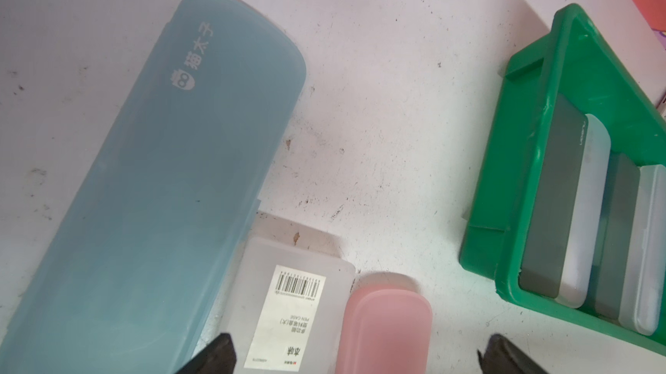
gripper-frame offset to the translucent blue plastic case near column 147, row 215 (mm; use signs: + is right and down and forward): (-108, -23, 53)
